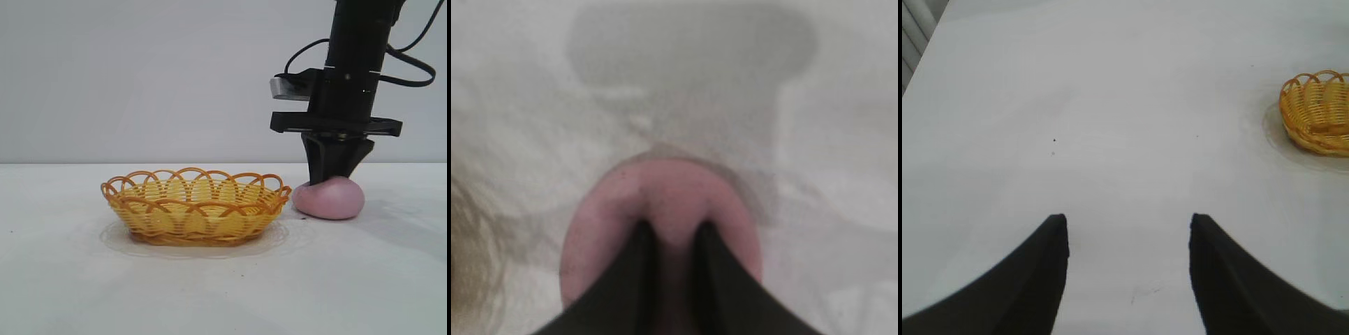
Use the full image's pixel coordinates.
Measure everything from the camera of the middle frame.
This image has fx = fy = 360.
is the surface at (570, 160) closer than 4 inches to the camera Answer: no
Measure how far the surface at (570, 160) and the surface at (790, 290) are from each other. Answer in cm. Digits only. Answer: 13.7
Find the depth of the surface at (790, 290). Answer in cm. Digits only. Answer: 19.2
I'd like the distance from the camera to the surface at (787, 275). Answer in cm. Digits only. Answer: 19.1
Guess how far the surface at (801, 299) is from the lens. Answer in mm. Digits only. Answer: 191
